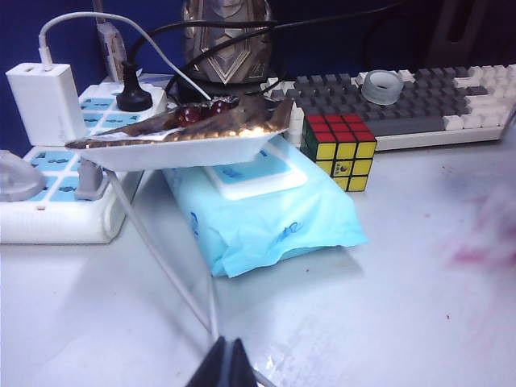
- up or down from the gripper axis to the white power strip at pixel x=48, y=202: Down
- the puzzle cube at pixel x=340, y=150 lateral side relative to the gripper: Right
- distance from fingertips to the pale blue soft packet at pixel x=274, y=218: 16 centimeters
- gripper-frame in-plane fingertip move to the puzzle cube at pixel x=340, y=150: Right 8 centimeters, down 5 centimeters
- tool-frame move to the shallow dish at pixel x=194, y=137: Left 3 centimeters, up 1 centimeter, forward 13 centimeters
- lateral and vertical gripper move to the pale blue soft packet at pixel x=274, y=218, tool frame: Right 1 centimeter, down 6 centimeters
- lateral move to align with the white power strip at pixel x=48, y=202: Left 16 centimeters
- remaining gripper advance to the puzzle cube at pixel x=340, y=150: 24 centimeters
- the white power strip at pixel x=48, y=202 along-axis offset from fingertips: 18 centimeters
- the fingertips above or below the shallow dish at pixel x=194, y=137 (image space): Below
